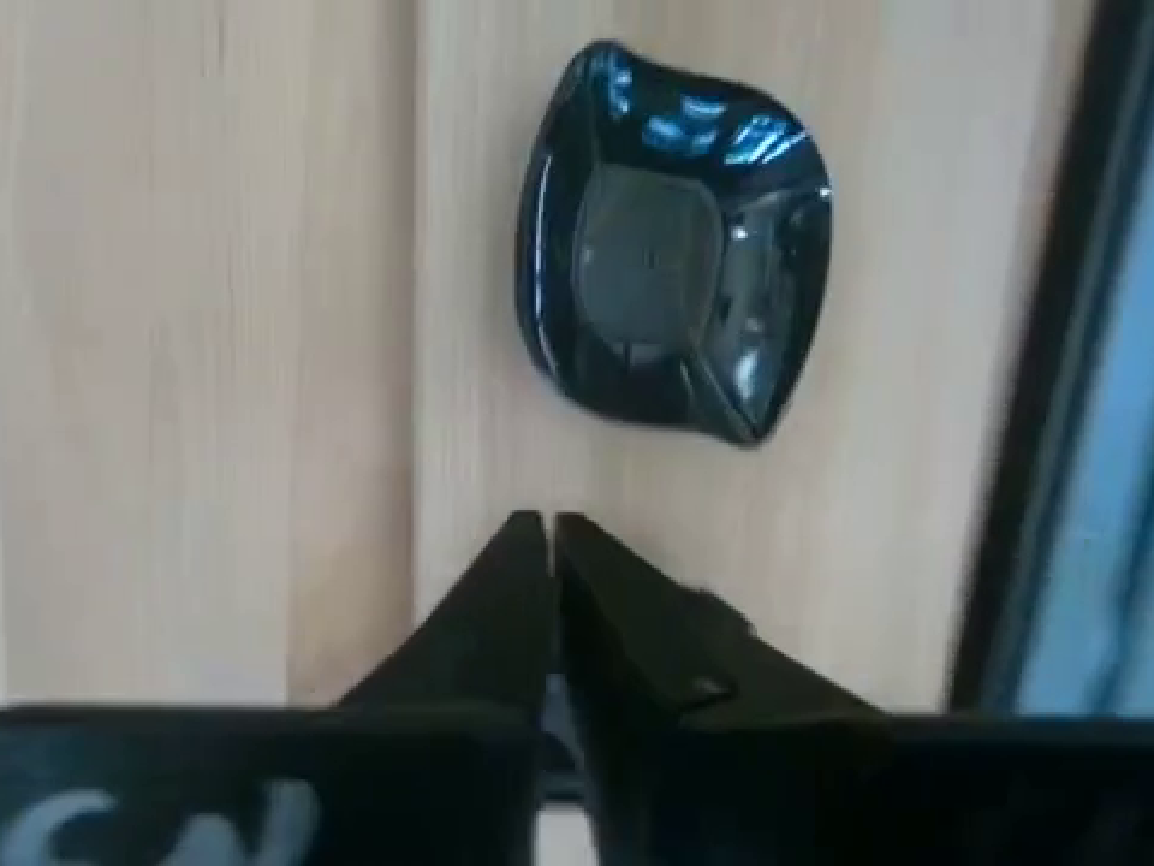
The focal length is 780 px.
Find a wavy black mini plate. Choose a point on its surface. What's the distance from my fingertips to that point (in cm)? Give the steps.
Where the fingertips would meet: at (539, 561), depth ≈ 10.9 cm
Wavy black mini plate: at (676, 246), depth ≈ 22.5 cm
Ahead = object depth − fingertip depth = 22.5 − 10.9 = 11.6 cm
Right of the fingertips ≈ 5.1 cm
Down from the fingertips ≈ -7.1 cm
Straight-line distance = √(ahead² + right² + down²) = √(11.6² + 5.1² + (-7.1)²) = 14.5 cm
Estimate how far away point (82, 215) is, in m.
0.24
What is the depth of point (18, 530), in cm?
26.6
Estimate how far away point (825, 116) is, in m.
0.27
